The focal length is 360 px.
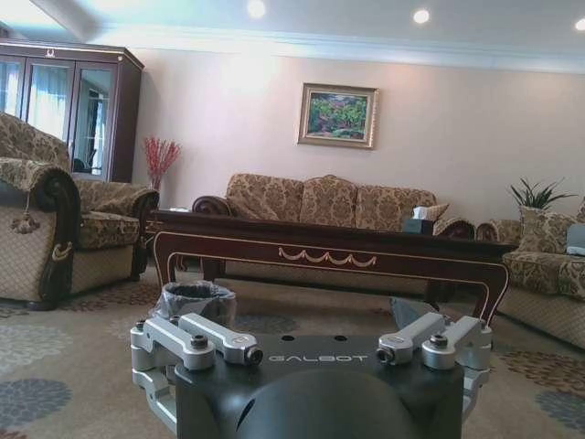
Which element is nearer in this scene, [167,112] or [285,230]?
[285,230]

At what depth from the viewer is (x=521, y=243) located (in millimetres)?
2296

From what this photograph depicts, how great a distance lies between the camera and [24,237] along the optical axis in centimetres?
157.5

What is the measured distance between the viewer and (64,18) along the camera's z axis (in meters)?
3.595

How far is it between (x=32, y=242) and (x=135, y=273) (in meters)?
0.886

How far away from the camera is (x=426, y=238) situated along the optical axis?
5.153 feet

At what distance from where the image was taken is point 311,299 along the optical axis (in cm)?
241.6

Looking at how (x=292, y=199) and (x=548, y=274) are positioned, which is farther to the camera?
(x=292, y=199)

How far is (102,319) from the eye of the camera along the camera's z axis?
156.2 cm

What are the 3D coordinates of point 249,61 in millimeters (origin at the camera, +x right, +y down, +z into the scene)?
(-415, -1704, 3798)

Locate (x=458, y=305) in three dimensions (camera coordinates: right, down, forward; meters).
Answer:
(1.245, 0.617, 2.596)

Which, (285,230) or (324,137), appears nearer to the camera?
(285,230)

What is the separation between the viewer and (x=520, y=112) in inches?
141.93

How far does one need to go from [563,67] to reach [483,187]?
4.833 ft

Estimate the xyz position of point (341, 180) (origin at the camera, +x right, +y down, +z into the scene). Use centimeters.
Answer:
(52.5, -40.3, 352.4)

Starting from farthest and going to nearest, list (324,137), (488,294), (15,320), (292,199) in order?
1. (324,137)
2. (292,199)
3. (488,294)
4. (15,320)

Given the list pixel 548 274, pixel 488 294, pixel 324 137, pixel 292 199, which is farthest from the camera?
pixel 324 137

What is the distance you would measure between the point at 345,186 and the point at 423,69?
1.511m

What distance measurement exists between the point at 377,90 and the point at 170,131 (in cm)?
222.7

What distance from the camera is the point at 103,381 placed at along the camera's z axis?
1013mm

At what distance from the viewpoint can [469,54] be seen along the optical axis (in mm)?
3657

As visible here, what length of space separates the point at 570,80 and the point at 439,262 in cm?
335.9

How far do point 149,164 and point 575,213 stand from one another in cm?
421.8
